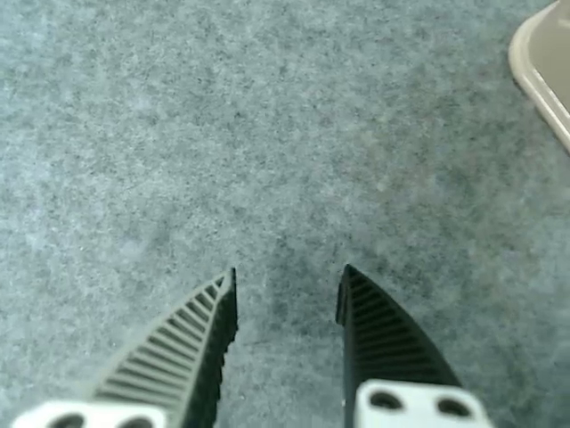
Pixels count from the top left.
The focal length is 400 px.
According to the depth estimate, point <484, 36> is 158 mm from the camera.
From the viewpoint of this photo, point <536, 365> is 163 mm away.
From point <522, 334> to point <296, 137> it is 120 mm.
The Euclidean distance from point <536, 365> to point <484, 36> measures 133 mm.
